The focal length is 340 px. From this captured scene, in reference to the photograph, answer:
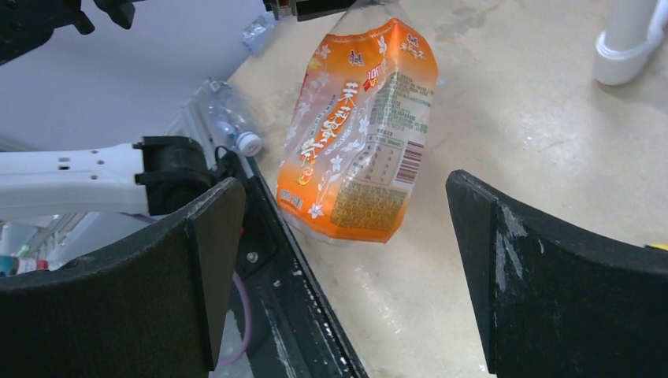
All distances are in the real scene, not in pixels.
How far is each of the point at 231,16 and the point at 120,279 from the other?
72.8 cm

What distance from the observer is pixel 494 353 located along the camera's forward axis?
0.101 m

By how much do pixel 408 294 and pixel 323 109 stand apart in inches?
8.44

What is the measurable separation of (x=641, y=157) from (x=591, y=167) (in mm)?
42

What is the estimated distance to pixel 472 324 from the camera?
32.0cm

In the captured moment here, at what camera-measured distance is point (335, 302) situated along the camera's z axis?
0.405 metres

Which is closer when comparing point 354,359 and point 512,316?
point 512,316

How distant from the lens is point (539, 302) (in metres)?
0.077

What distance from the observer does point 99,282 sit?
6.3 cm

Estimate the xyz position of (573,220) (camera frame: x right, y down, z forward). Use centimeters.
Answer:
(22.7, 2.6, 32.9)

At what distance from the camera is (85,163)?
14.72 inches

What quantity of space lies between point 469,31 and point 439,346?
1.703 ft

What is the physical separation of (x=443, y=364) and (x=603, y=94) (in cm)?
35.6

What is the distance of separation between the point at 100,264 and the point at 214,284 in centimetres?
4.8

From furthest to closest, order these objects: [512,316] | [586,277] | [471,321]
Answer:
1. [471,321]
2. [512,316]
3. [586,277]

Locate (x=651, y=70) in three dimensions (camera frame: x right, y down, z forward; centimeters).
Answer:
(35.0, -13.8, 38.1)

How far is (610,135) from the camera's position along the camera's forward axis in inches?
14.20

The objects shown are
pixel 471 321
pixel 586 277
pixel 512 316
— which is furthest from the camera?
pixel 471 321

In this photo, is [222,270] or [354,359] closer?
[222,270]

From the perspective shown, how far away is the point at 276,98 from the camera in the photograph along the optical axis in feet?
2.200

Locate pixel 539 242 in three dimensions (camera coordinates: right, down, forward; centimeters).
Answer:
(4.4, 1.1, 7.5)

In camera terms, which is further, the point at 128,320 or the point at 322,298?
the point at 322,298

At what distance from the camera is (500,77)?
49.1 centimetres
